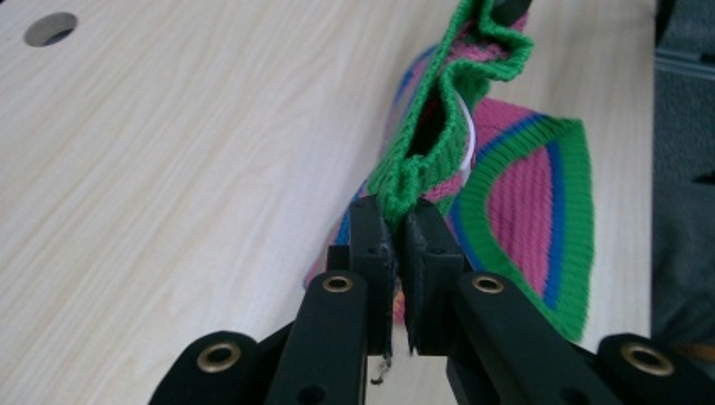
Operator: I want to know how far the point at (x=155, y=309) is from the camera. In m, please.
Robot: Close to 0.213m.
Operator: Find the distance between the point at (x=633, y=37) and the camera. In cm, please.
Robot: Its depth is about 28.5cm.
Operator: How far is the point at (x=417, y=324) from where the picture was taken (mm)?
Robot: I'd estimate 78mm.
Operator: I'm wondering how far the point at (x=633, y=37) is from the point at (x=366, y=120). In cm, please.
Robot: Somewhere around 22.2cm.
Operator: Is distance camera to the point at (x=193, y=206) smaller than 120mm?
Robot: No
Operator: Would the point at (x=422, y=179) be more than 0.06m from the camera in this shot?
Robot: Yes
